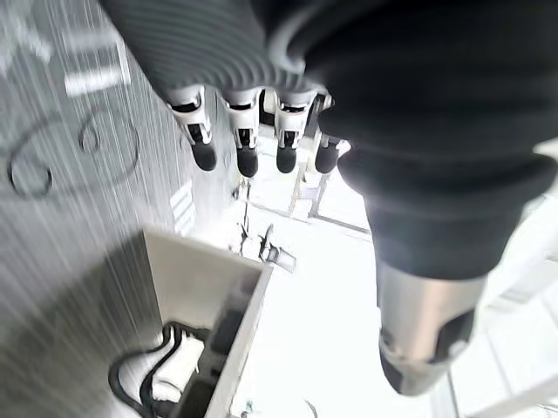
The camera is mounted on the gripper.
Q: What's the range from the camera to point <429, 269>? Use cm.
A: 6.5cm
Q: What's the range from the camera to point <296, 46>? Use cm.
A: 6.2cm
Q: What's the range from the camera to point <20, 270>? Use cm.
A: 64.9cm
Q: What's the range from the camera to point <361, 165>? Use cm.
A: 6.5cm
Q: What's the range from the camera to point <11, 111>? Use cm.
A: 55.3cm
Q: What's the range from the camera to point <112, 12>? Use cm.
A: 7.0cm
